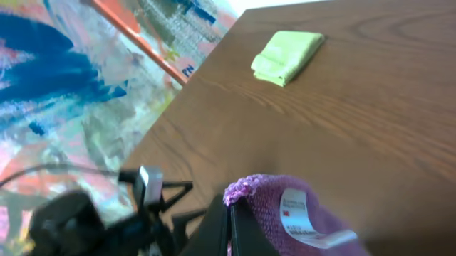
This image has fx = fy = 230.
For a two-finger grasp, how wide is the green cloth (cm)?
14.4 cm
